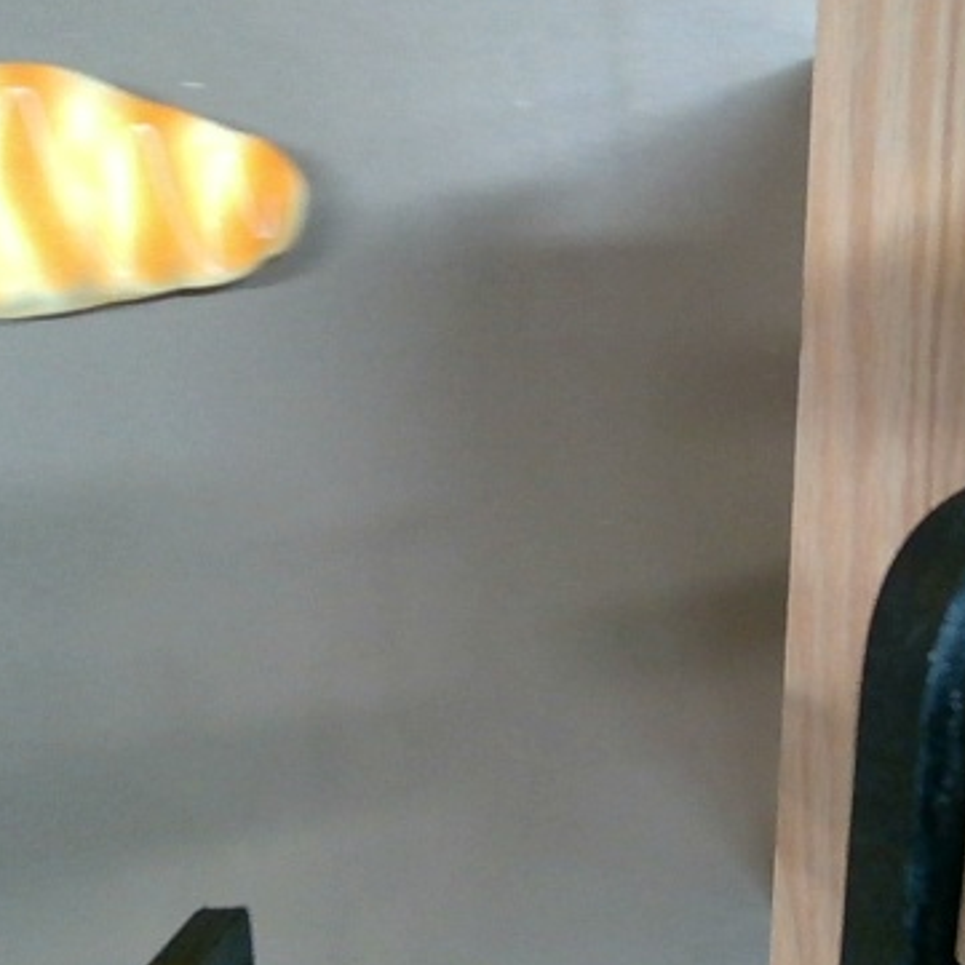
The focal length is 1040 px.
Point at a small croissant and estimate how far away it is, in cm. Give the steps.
Location: (6, 191)
Opposite edges: (36, 65), (36, 314)
Size in the image = 314 − 65 = 249 px
Real size ≈ 6.3 cm
Depth = focal length × real size ÷ size in the image = 1040 × 6.3 ÷ 249 = 26.3 cm
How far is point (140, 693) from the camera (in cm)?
33.3
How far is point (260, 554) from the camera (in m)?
0.33
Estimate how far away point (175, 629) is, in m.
0.33
